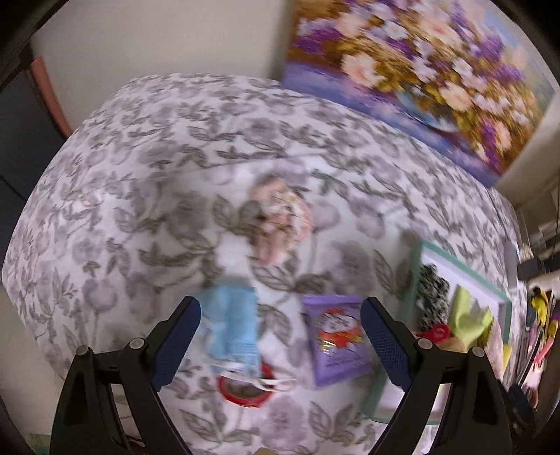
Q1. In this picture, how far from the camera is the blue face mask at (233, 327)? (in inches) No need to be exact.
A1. 7

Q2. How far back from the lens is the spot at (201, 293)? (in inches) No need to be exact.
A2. 8

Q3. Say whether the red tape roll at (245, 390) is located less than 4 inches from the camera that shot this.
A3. No.

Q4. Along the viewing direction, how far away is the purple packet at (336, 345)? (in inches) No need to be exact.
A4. 8

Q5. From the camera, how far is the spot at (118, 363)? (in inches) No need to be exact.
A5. 2

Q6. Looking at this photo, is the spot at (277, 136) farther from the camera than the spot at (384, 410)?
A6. Yes.

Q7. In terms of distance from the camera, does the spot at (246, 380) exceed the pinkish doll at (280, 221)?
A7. No.

